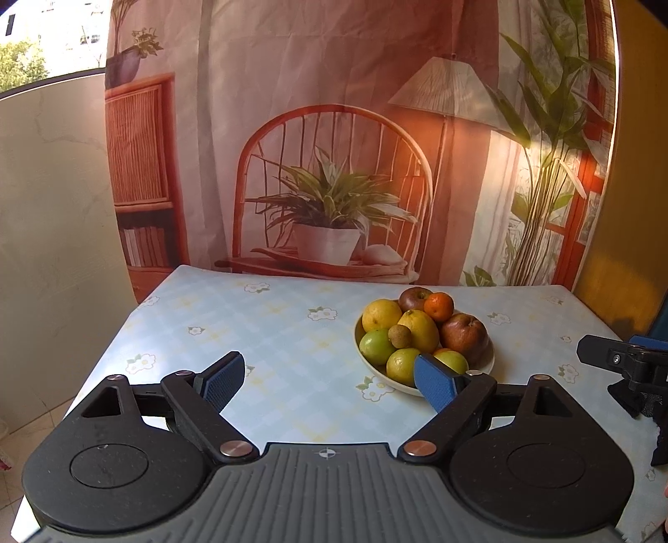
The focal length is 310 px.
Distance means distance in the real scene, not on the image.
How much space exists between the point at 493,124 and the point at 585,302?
0.554m

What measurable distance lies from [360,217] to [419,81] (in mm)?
298

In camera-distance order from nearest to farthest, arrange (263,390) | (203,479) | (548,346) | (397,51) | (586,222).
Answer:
(203,479) < (263,390) < (548,346) < (397,51) < (586,222)

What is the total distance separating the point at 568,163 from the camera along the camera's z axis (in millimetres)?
528

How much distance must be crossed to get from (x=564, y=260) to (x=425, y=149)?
481 mm

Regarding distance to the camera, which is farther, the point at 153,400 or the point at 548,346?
the point at 548,346

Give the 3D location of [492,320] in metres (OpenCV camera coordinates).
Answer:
(0.251, 0.058, 0.429)

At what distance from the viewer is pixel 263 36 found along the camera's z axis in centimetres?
42.1

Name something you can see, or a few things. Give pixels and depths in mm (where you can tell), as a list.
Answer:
- green fruit (454,360)
- bowl (361,348): 351 mm
- apple (413,297): 390 mm

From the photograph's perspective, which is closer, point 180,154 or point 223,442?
point 223,442

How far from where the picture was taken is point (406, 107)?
50.0cm

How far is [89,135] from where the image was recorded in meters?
0.656

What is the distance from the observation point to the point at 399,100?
49.3cm

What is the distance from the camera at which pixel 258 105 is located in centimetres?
49.3

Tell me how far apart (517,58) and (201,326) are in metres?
0.727

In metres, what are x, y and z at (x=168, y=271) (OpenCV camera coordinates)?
(-0.355, -0.024, 0.628)

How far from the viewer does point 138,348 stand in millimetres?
318

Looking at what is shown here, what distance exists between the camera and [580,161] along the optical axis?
0.520 metres
